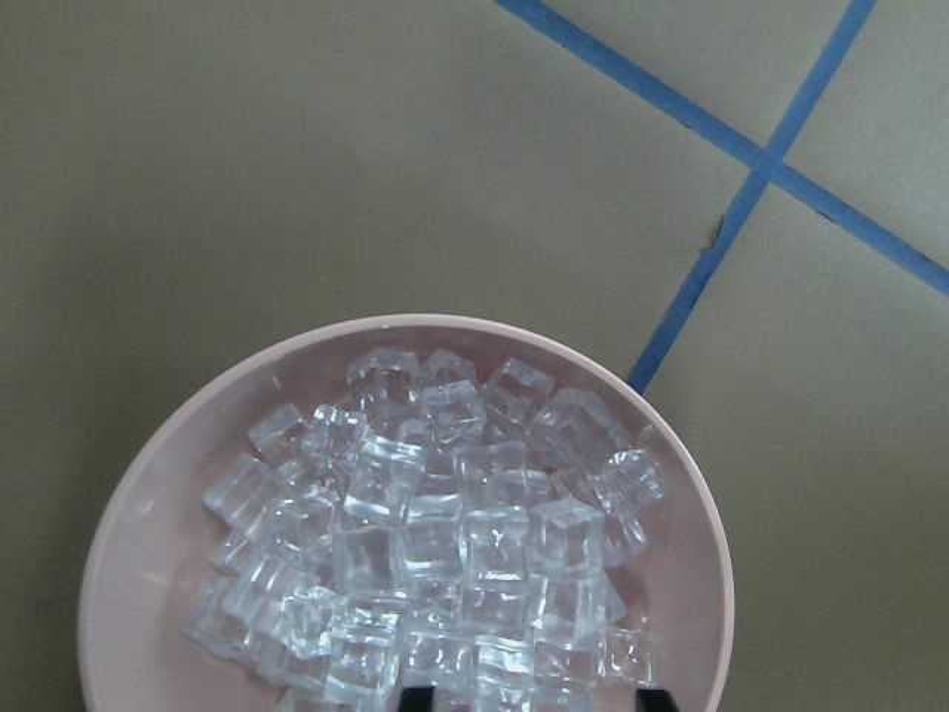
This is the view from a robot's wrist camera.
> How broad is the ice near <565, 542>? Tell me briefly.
Measured across, the ice near <565, 542> comes to 27 mm.
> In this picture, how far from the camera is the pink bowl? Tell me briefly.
In this image, the depth of the pink bowl is roughly 234 mm.
